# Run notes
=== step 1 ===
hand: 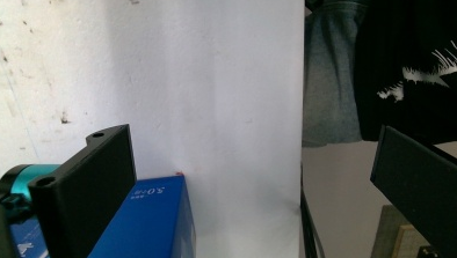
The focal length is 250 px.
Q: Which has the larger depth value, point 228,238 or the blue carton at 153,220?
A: point 228,238
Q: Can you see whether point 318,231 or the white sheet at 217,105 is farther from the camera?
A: I'd go with point 318,231.
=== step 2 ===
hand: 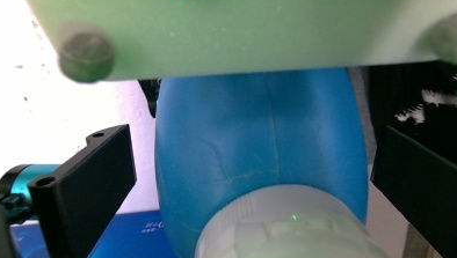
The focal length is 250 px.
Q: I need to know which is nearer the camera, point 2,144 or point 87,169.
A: Point 87,169 is nearer the lens.
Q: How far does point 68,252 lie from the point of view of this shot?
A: Around 6.5 cm.
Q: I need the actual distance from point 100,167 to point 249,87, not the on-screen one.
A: Looks like 5.3 cm.
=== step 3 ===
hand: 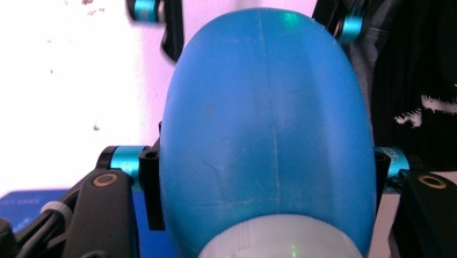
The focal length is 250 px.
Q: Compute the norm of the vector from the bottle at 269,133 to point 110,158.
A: Looks like 5.8 cm.
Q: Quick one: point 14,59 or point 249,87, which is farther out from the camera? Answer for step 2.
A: Point 14,59 is the farther one.
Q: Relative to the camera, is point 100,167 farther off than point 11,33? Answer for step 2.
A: no
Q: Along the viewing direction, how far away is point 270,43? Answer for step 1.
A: 25.7 cm, roughly.
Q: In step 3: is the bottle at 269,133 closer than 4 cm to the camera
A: no
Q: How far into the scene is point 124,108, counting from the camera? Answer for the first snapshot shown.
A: Roughly 26.7 cm from the viewpoint.
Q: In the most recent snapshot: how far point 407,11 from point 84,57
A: Just about 39.8 cm.
